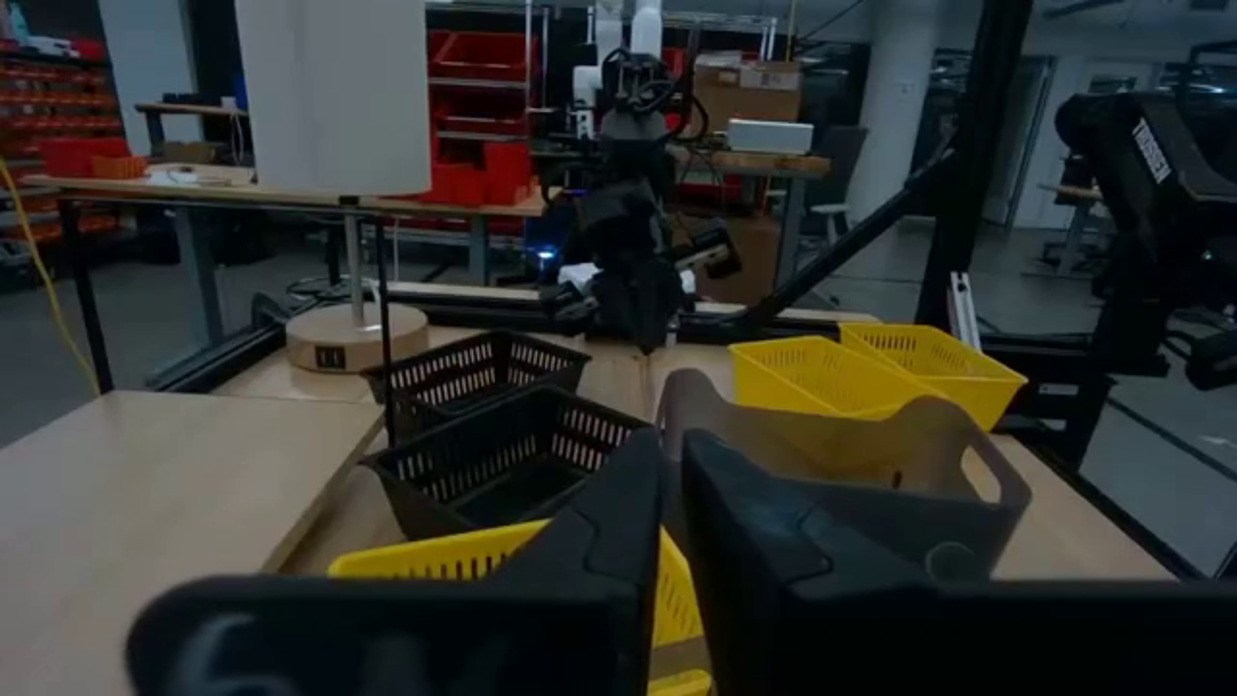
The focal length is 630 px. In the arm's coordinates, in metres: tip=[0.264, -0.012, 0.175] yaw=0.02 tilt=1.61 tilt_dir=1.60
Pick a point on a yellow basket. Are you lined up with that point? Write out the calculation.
Yellow basket: at (460, 557)
Spot straight below the gripper: below the image
Error right in the image ≈ -0.079 m
Error up in the image ≈ 0.159 m
Image right, in the arm's axes = (cos(yaw), sin(yaw)) = (cos(0.02), sin(0.02)) = (1.000, 0.020)
Image up, in the arm's axes = (-sin(yaw), cos(yaw)) = (-0.020, 1.000)
Move = error right × image right + error up × image up = -0.079 × (1.000, 0.020) + 0.159 × (-0.020, 1.000) = (-0.082, 0.157) m
Goal = tip + move = (0.264, -0.012) + (-0.082, 0.157) = (0.182, 0.145) m
Distance to move = √((-0.082)² + 0.157²) = 0.177 m
Lined up (within 0.02 m)? 0.177 ≥ 0.02, so no
